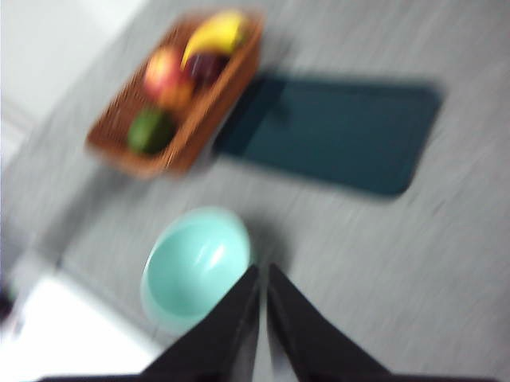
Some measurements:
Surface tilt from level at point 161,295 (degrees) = 74
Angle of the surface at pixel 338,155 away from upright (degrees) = 89
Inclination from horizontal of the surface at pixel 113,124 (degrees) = 77
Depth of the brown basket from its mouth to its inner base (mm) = 58
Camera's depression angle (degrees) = 51
